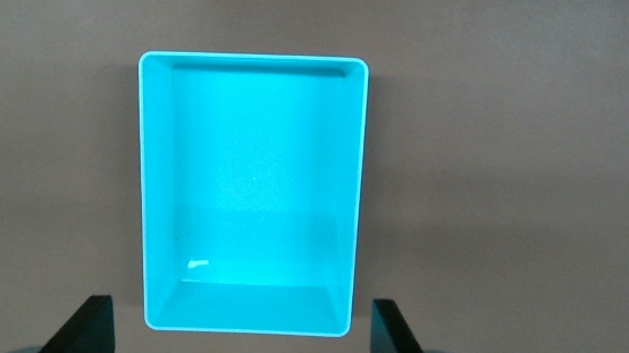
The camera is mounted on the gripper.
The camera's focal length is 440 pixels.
The gripper, to aim squarely at the turquoise bin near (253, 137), must move in the image up.
